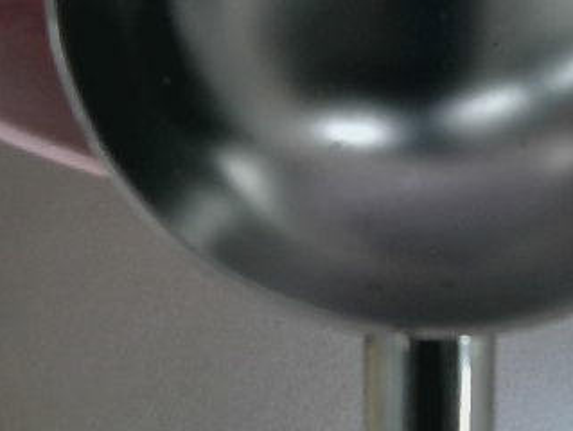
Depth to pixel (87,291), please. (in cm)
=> 25.1 cm
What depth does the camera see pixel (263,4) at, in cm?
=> 10.9 cm
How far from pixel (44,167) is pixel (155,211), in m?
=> 0.131 m
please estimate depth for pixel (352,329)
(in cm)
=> 10.2 cm
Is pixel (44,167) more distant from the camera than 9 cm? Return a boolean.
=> True
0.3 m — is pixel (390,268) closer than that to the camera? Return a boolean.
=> True
